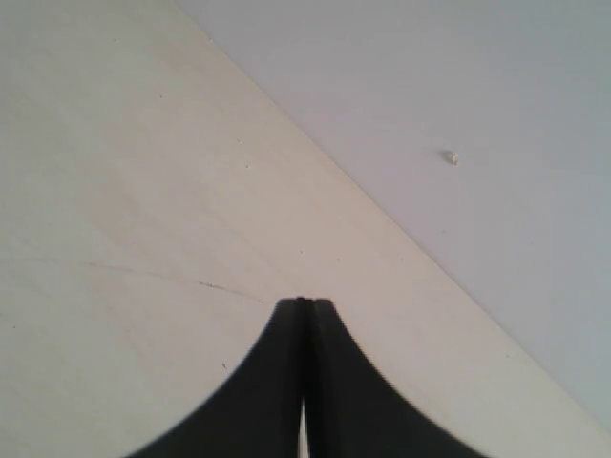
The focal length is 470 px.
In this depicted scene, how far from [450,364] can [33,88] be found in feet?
1.625

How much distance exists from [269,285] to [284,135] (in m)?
0.253

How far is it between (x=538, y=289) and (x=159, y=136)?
1.836 ft

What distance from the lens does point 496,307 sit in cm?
71.1

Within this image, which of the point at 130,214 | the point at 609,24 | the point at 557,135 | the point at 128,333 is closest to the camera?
the point at 128,333

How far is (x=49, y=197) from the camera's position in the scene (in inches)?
12.03

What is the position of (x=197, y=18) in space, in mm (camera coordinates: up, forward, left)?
(243, 608, 137)

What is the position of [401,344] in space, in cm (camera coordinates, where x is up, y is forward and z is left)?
(-14.4, 49.5, -10.3)

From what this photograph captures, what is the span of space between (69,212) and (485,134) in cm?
48.0

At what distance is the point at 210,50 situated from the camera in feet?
1.945

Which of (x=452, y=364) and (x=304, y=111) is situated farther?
(x=304, y=111)

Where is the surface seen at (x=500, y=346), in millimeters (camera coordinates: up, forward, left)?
(-199, 680, -283)

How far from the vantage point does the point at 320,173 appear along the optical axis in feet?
1.991

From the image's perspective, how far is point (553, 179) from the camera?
0.593 metres

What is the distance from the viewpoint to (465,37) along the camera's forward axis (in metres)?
0.535

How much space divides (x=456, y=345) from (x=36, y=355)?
481 millimetres

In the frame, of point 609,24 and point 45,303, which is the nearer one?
point 45,303

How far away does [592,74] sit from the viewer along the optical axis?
1.708 ft

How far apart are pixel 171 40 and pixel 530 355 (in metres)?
0.684

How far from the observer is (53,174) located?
1.044 ft

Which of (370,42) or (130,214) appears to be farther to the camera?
(370,42)

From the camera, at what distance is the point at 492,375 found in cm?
60.5

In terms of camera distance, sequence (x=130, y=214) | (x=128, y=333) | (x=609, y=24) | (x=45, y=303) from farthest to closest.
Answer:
1. (x=609, y=24)
2. (x=130, y=214)
3. (x=128, y=333)
4. (x=45, y=303)
